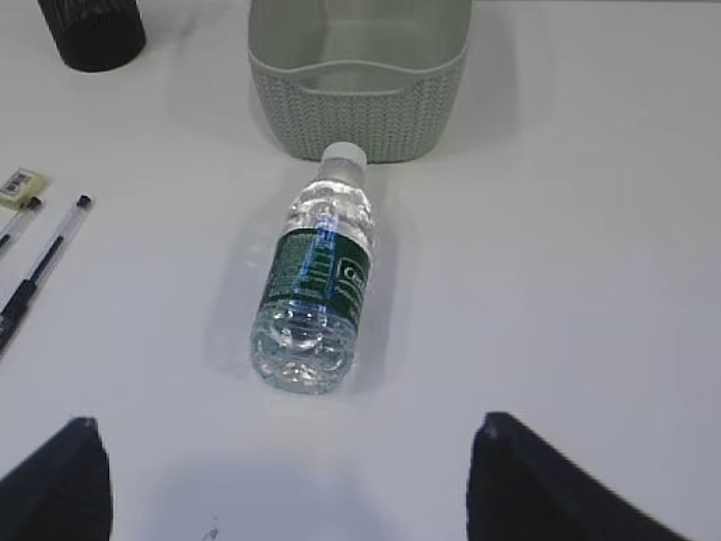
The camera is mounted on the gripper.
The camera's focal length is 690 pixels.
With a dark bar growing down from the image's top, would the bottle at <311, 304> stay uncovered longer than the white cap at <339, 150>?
yes
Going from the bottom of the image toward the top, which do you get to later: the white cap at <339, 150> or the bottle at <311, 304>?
the white cap
